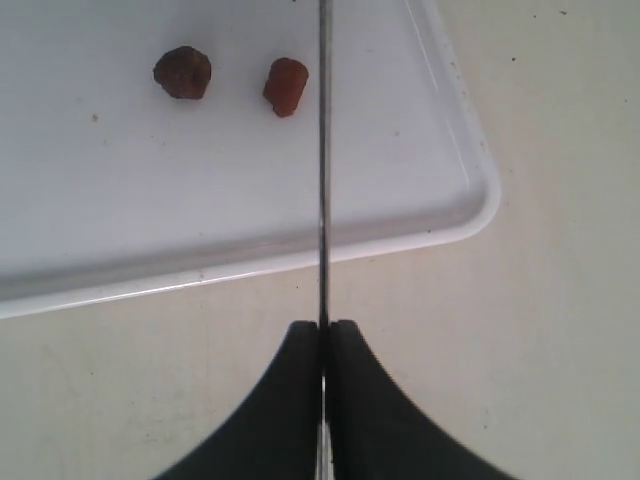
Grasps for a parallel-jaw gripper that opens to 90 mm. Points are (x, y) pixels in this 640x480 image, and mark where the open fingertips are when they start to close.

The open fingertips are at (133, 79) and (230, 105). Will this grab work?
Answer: Yes

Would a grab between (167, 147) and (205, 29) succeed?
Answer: Yes

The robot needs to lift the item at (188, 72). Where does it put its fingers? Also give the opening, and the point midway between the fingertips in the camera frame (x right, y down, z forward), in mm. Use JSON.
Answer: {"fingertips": [[133, 92], [236, 77]], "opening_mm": 48, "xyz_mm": [-63, -65, 236]}

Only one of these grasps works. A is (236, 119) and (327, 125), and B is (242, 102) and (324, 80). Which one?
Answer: B

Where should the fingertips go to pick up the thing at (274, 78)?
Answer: [[239, 91], [328, 100]]

